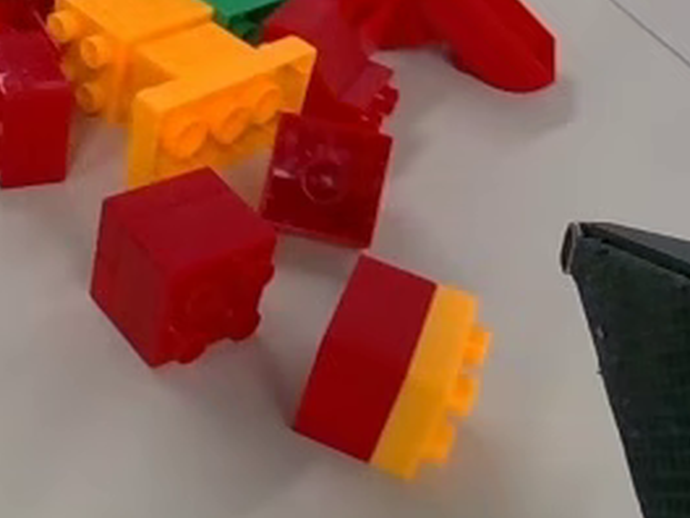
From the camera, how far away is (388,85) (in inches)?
14.35

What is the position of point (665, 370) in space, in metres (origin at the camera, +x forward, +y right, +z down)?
(0.093, 0.027, 0.009)

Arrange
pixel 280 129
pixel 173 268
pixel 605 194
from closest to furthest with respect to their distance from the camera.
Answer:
pixel 173 268
pixel 280 129
pixel 605 194

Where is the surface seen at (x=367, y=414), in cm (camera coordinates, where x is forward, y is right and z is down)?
(23.0, 0.4, 3.3)

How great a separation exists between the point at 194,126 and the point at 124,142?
30mm

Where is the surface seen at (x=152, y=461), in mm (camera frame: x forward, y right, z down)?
(223, -42, 44)

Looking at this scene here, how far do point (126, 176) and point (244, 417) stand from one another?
0.288ft

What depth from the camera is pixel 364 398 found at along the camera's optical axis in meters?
0.23

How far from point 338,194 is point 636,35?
21.6 cm

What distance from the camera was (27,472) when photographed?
0.695 ft

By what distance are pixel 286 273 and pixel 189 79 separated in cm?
5.9

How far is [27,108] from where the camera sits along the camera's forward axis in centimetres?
26.2

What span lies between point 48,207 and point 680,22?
1.010ft

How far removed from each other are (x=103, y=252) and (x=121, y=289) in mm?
10

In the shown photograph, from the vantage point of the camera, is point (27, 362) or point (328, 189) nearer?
point (27, 362)

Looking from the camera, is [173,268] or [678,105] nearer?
[173,268]

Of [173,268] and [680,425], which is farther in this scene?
[173,268]

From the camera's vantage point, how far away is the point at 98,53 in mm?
290

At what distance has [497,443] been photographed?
0.25 meters

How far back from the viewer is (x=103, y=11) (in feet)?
0.97

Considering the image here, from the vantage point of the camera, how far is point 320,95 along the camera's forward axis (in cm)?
32.1

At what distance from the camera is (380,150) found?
0.28 meters

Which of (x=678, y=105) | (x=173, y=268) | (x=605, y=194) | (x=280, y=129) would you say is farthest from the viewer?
(x=678, y=105)
